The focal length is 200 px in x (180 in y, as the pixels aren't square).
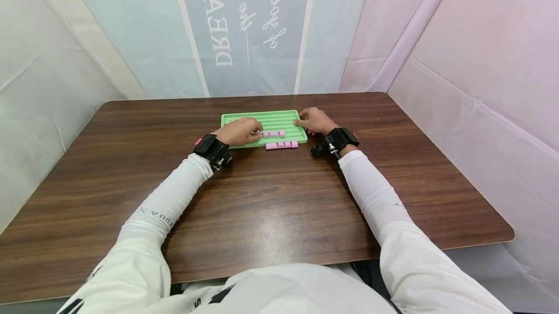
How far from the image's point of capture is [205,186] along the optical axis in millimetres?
461

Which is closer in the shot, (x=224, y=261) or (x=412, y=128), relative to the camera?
(x=224, y=261)

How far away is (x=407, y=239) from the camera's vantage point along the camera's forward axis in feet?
0.928

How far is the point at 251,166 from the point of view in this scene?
0.503 meters

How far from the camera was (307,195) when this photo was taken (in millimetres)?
454

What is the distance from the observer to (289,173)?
49.2 centimetres

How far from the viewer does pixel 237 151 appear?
1.740ft

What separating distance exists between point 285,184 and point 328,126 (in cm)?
19.2

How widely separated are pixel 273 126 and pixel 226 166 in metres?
0.188

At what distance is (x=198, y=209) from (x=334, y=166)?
336 millimetres

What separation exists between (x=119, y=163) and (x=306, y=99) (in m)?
0.597

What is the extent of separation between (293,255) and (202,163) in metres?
0.258

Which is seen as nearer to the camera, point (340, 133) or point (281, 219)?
point (281, 219)

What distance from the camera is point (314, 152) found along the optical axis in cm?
52.3

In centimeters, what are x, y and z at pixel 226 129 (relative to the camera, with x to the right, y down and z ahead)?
(-11.1, -6.8, 44.6)

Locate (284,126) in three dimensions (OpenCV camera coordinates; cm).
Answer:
(2.5, -9.8, 58.4)

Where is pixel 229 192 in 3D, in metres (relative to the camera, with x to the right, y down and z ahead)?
(-0.105, 0.087, 0.451)

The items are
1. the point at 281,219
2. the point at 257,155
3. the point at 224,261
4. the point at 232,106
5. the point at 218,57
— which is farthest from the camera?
the point at 232,106

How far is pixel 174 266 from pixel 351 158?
0.412m

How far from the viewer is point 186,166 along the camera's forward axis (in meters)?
0.392

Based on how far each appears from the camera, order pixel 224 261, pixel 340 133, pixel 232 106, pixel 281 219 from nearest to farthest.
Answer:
1. pixel 224 261
2. pixel 281 219
3. pixel 340 133
4. pixel 232 106

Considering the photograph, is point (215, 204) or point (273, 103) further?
point (273, 103)

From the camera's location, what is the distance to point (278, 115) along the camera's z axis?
0.621 meters
